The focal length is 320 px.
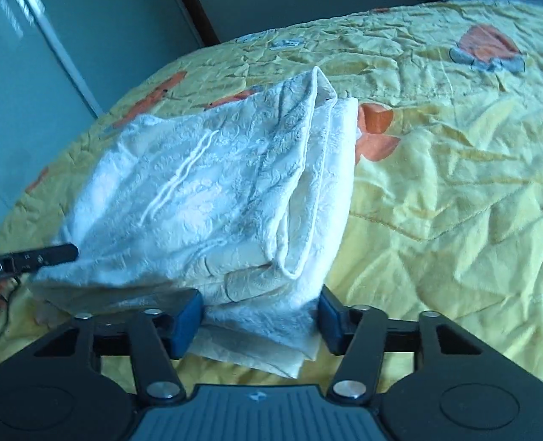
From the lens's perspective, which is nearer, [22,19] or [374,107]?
[374,107]

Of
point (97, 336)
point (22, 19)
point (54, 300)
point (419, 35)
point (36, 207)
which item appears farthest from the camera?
point (22, 19)

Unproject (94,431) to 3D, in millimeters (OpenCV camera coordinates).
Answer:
(-30, 36, 39)

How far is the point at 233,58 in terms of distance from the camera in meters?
0.56

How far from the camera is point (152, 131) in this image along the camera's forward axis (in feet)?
1.07

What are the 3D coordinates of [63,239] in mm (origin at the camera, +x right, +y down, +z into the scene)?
(-192, 17, 250)

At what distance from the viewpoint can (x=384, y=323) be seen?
88mm

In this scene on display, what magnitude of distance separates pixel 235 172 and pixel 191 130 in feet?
0.34

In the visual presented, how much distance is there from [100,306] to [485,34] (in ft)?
1.81

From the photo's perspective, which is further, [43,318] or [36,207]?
[36,207]

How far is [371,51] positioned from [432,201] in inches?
11.36

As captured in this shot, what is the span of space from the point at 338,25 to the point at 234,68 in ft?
0.74

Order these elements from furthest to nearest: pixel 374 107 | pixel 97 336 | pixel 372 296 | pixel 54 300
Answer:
pixel 374 107
pixel 54 300
pixel 372 296
pixel 97 336

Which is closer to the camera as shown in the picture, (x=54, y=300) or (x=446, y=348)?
(x=446, y=348)

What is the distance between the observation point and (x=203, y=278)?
0.516 ft

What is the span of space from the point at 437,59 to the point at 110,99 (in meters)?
1.11

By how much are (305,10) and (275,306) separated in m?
1.49

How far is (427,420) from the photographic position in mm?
44

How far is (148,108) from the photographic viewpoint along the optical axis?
0.52 m

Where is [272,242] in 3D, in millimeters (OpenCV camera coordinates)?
(1, 11, 151)

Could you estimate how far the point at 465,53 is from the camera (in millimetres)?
281

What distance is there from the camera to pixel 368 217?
18.1 centimetres

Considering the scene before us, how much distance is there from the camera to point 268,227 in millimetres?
157
